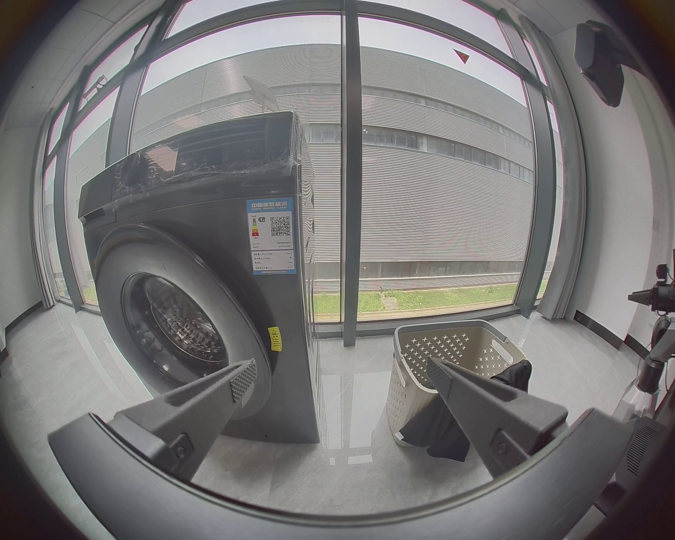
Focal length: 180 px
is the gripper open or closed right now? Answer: the gripper is open, with a wide gap between its two fingers.
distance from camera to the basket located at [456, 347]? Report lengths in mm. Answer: about 562 millimetres
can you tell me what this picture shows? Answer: a wide fisheye view past two gripper fingers of a dark front-loading washing machine and a light plastic basket with dark cloth hanging over it, in front of tall windows facing a grey building.
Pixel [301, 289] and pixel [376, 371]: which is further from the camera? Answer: pixel [376, 371]
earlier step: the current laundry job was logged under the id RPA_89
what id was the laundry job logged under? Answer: RPA_89
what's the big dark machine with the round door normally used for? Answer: it's normally used for washing clothes.
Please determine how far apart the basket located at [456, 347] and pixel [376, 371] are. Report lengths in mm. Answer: about 376 millimetres
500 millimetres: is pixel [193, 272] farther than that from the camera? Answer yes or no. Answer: no
